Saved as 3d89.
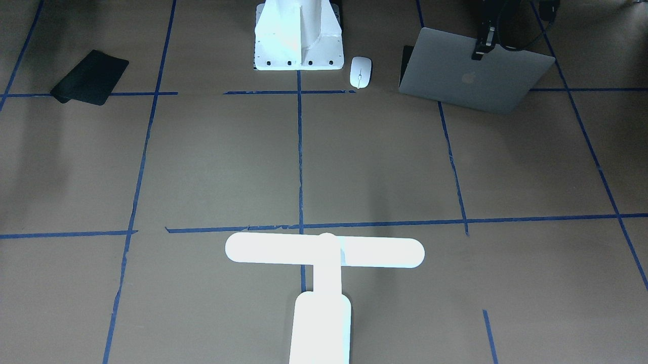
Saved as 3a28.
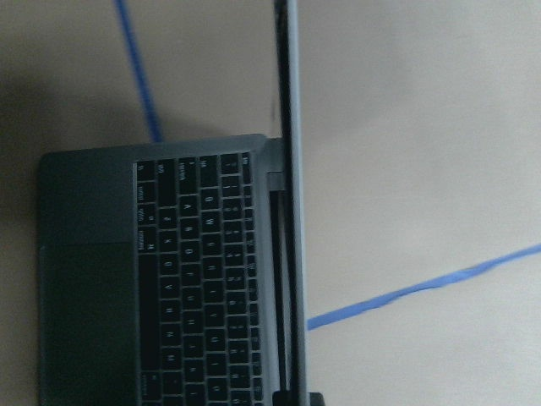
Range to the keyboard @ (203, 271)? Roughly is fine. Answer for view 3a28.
Around 30 centimetres.
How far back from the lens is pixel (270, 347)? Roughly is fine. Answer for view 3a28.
Maybe 28 centimetres.
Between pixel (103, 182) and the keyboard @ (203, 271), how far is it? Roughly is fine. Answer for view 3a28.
Roughly 12 centimetres.
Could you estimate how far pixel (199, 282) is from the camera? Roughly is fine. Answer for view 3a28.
About 30 centimetres.
